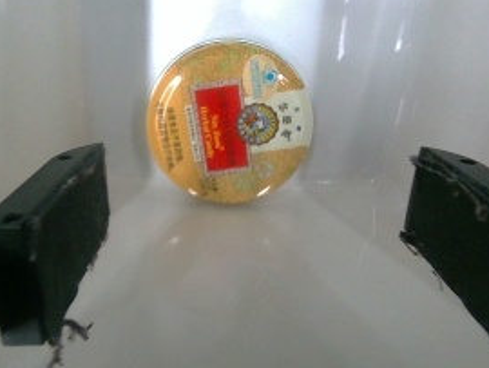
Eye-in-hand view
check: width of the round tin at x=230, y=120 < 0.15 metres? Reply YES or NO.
YES
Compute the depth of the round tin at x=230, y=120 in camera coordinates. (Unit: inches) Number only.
6.4
